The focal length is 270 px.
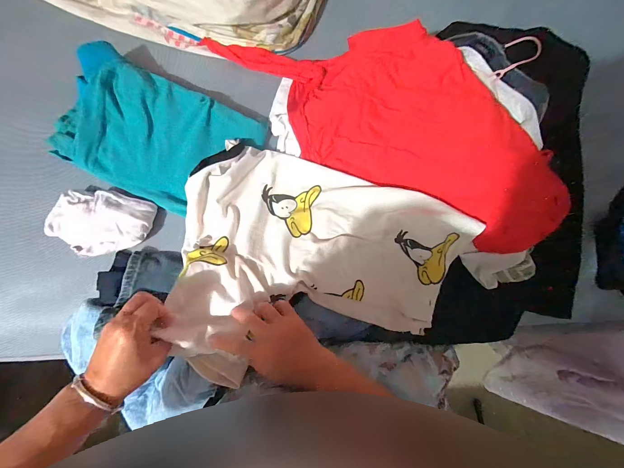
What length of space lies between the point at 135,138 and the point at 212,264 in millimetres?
264

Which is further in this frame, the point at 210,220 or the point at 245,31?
the point at 245,31

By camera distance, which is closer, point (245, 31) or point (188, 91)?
point (188, 91)

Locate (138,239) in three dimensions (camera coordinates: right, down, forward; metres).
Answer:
(-0.282, 0.009, 0.438)

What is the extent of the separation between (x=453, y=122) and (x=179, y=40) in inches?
20.32

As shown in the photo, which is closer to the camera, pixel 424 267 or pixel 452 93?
pixel 452 93

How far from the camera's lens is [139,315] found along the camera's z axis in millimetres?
306

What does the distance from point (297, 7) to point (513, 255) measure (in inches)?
23.47

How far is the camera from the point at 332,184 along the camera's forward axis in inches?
18.86

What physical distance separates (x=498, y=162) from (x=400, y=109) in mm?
166

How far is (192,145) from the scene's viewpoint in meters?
0.470

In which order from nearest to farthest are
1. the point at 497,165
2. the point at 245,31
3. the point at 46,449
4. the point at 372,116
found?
the point at 46,449, the point at 497,165, the point at 372,116, the point at 245,31

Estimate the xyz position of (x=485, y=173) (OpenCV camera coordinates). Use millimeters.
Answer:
(256, -89, 397)

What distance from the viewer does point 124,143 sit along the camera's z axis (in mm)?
456

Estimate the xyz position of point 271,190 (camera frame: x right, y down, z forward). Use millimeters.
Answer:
(-72, -77, 479)

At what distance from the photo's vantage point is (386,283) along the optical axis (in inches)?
18.42

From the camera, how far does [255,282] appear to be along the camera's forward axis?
0.418 metres

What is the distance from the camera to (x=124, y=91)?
455 millimetres

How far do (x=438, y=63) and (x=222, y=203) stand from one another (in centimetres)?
40.8

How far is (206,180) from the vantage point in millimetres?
433

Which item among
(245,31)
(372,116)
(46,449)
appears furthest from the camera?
(245,31)

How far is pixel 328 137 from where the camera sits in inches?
18.54

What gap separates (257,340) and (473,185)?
0.392 meters
